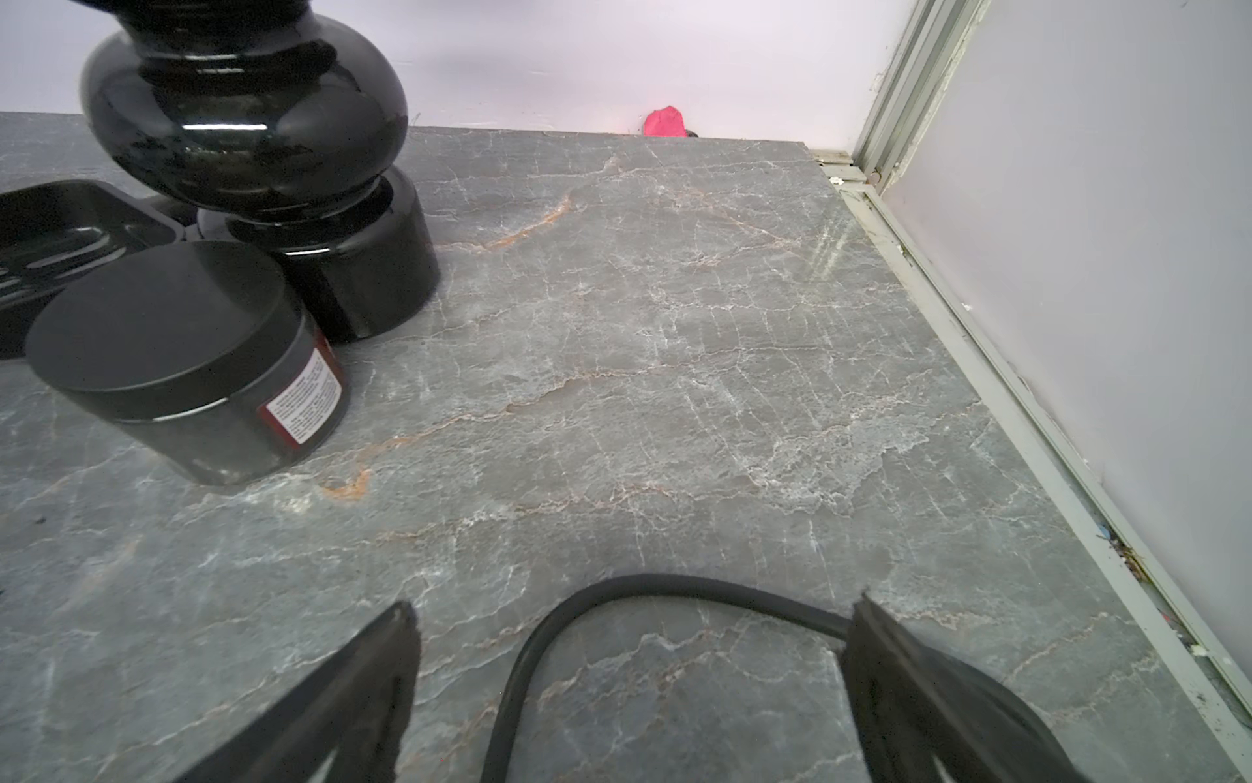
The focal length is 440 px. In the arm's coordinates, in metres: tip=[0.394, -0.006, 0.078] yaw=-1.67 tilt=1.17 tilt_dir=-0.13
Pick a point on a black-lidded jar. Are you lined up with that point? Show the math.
Black-lidded jar: at (182, 353)
Going straight down, the gripper lands at: (614, 687)
Offset right in the image ≈ -0.143 m
Offset up in the image ≈ 0.073 m
Image right, in the arm's axes = (cos(yaw), sin(yaw)) = (cos(-1.67), sin(-1.67)) = (-0.099, -0.995)
Image up, in the arm's axes = (-sin(yaw), cos(yaw)) = (0.995, -0.099)
Move = offset right · image right + offset up · image up = -0.143 · (-0.099, -0.995) + 0.073 · (0.995, -0.099) = (0.087, 0.135) m
New position = tip + move = (0.394, -0.006) + (0.087, 0.135) = (0.481, 0.129) m
Distance to move = √(0.087² + 0.135²) = 0.161 m
Lined up (within 0.02 m)? 0.161 ≥ 0.02, so no
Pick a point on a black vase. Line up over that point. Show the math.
Black vase: at (271, 135)
Going straight down, the gripper lands at: (614, 687)
Offset right in the image ≈ -0.128 m
Offset up in the image ≈ 0.136 m
Image right, in the arm's axes = (cos(yaw), sin(yaw)) = (cos(-1.67), sin(-1.67)) = (-0.099, -0.995)
Image up, in the arm's axes = (-sin(yaw), cos(yaw)) = (0.995, -0.099)
Move = offset right · image right + offset up · image up = -0.128 · (-0.099, -0.995) + 0.136 · (0.995, -0.099) = (0.148, 0.114) m
New position = tip + move = (0.394, -0.006) + (0.148, 0.114) = (0.542, 0.108) m
Distance to move = √(0.148² + 0.114²) = 0.187 m
Lined up before the move (within 0.02 m)? 0.187 ≥ 0.02, so no
